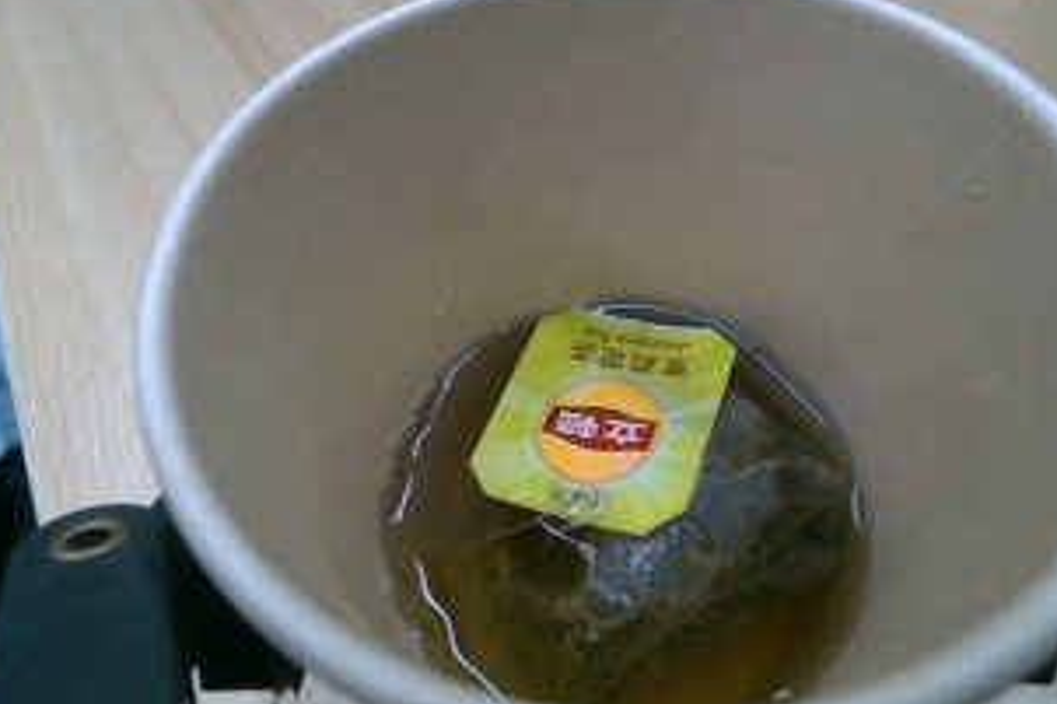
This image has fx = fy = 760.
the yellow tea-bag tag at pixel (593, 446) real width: 2 centimetres
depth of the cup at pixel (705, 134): 7 centimetres
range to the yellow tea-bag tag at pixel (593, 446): 8 centimetres
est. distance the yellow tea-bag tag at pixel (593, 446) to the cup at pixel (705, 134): 3 centimetres
